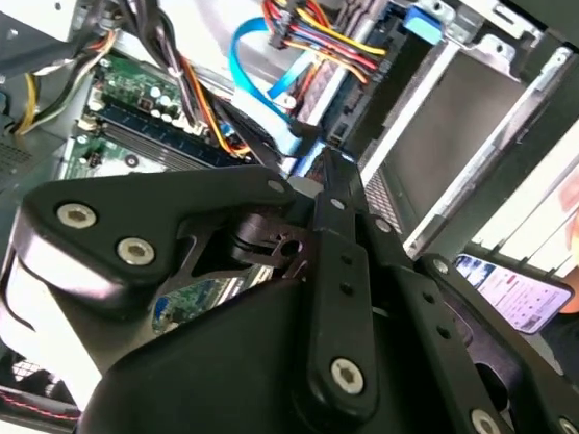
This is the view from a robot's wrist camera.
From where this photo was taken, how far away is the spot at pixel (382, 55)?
approximately 18.1 cm
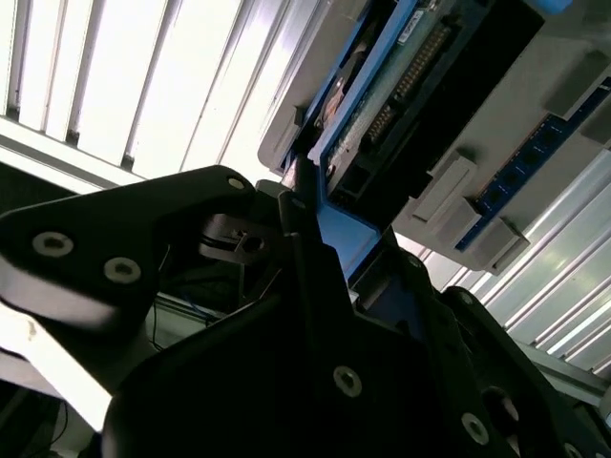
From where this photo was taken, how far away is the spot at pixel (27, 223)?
approximately 7.0 cm
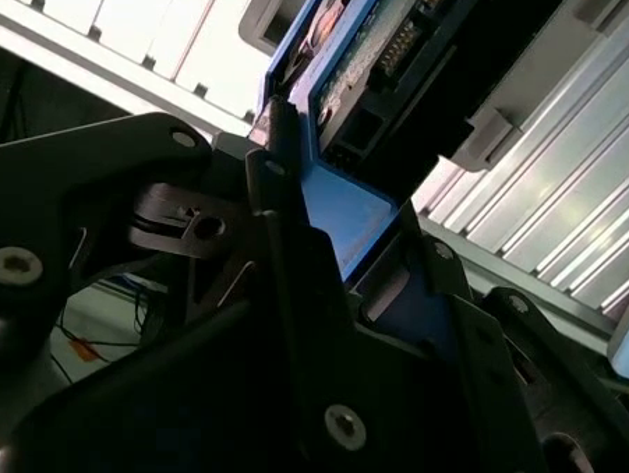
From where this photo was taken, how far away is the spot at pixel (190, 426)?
approximately 6.7 cm
